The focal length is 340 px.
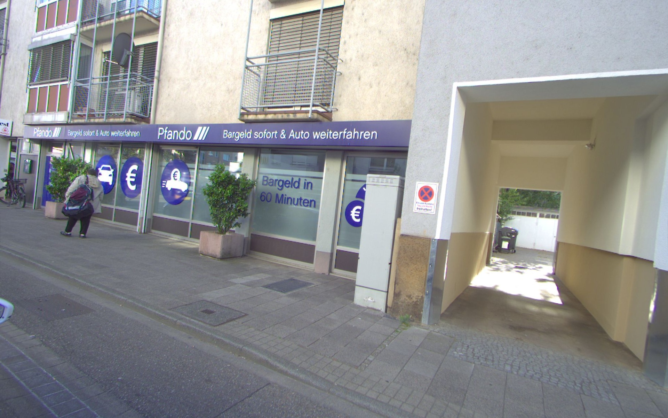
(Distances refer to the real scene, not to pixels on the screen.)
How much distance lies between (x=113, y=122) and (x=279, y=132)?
18.9ft

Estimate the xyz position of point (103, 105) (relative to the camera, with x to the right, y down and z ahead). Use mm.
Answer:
(-6644, -3120, 9844)

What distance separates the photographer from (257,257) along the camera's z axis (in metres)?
7.77

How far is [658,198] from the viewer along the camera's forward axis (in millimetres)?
4132

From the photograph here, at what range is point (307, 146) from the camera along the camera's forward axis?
22.0ft

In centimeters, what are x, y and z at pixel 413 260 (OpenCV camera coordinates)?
(105, 55, 465)

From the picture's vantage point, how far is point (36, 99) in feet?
38.7

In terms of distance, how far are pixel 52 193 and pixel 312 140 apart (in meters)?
9.28

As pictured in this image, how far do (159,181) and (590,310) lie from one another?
35.4 feet

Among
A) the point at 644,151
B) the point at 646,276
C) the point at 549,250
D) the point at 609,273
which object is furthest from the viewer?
the point at 549,250

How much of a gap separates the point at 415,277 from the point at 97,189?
766 centimetres

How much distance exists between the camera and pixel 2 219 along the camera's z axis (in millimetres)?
9792

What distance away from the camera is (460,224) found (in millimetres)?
5851

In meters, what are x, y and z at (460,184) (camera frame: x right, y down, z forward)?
(1.93, -0.51, 5.31)

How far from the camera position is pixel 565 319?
19.3 feet

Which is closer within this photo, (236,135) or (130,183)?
(236,135)

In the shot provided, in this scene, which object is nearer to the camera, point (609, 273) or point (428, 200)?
point (428, 200)

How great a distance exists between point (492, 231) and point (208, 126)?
36.6 ft

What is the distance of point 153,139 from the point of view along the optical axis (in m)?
8.89

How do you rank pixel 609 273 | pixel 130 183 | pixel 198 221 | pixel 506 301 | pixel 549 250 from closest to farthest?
pixel 609 273 < pixel 506 301 < pixel 198 221 < pixel 130 183 < pixel 549 250

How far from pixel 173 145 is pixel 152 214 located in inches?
80.9

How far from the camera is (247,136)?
7.40m

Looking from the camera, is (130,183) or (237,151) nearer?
(237,151)
